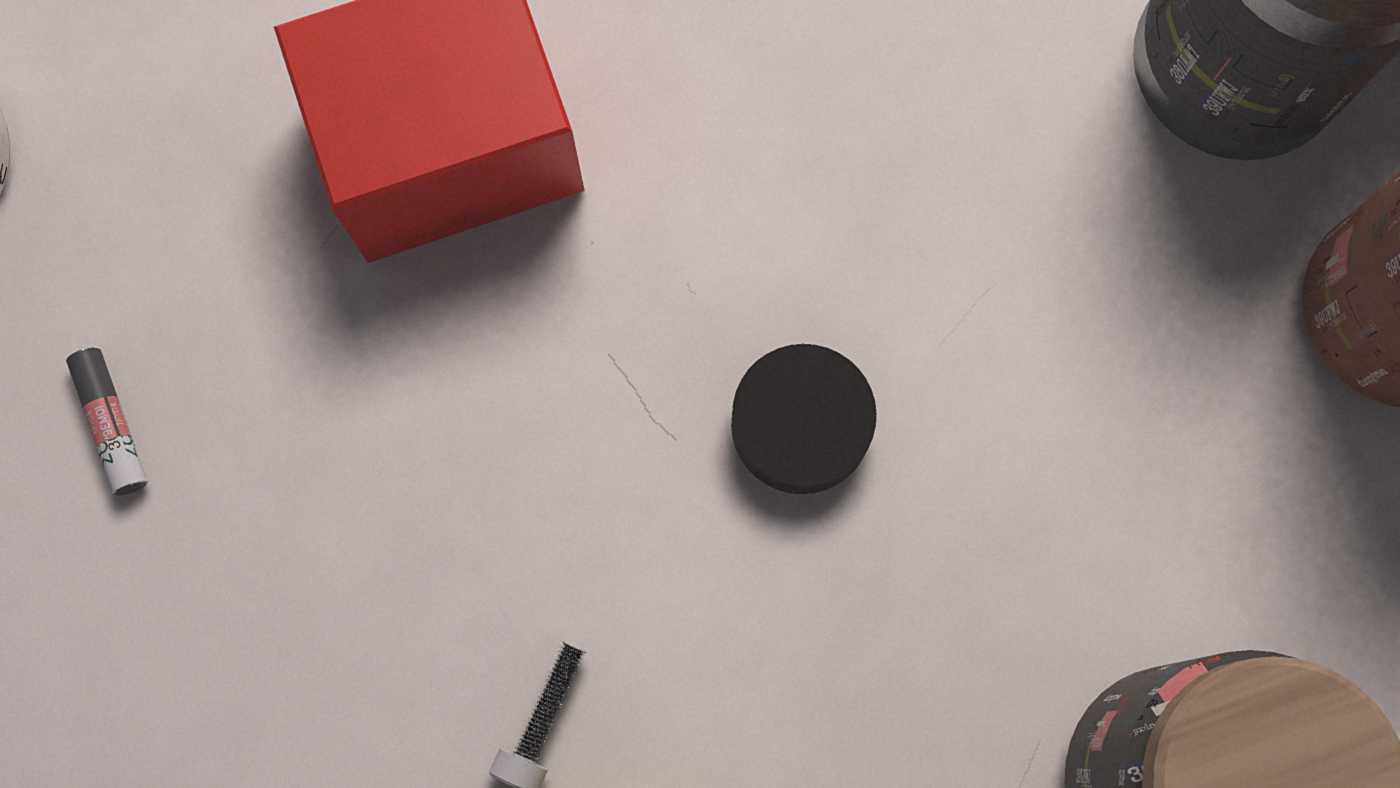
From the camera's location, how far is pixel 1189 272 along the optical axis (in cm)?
54.3

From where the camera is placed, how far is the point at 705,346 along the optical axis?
53.8 centimetres

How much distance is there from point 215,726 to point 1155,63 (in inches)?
13.38

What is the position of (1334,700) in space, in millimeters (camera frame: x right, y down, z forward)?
(149, 72, 419)

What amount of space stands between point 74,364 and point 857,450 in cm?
23.2

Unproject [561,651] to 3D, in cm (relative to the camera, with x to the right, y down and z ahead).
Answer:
(-4.0, 7.4, 51.0)

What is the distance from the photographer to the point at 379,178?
0.49 metres

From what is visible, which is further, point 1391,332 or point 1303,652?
point 1303,652

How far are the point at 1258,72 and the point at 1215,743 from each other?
18.8 centimetres

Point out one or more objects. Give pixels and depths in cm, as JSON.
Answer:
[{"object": "battery", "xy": [106, 421], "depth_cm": 52.3}, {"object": "bolt", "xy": [523, 759], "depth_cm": 50.2}]

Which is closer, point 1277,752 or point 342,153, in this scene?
point 1277,752

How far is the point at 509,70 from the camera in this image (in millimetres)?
497

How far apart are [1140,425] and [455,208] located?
214 millimetres

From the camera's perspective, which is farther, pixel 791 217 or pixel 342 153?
pixel 791 217

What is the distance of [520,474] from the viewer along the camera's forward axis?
0.53 meters

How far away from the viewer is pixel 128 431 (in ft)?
1.73

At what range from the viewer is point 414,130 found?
49.4 centimetres

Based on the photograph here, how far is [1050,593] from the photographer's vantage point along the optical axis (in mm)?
523
